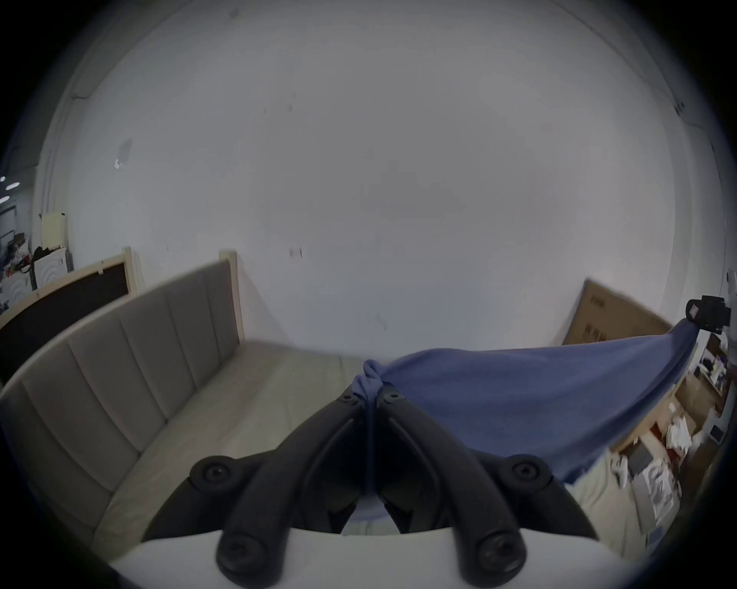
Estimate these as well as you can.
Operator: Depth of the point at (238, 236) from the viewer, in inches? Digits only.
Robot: 29.0
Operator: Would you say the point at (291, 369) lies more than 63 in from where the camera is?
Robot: No.
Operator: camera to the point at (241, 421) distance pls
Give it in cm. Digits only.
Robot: 47.4
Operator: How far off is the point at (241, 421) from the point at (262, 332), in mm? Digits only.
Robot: 447
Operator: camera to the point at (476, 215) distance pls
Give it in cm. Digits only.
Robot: 65.2
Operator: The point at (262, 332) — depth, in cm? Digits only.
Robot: 86.5
